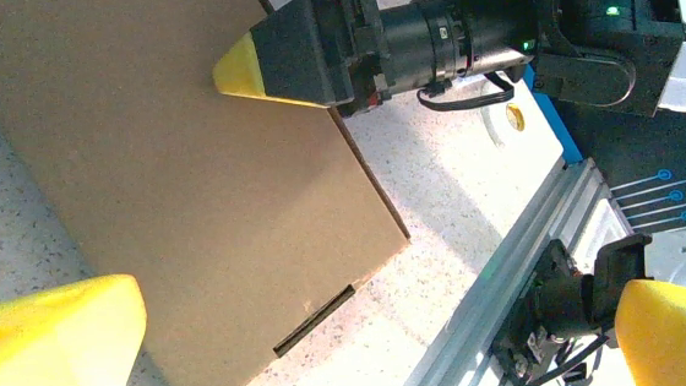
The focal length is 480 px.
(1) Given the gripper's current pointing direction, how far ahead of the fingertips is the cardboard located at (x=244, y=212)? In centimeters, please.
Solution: 15.2
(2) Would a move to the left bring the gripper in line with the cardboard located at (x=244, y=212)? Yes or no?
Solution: yes
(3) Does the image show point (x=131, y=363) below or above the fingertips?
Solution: below
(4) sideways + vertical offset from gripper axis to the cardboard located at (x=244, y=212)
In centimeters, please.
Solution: 7.7 left; 9.3 down
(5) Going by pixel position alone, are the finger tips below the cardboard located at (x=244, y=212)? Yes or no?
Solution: yes
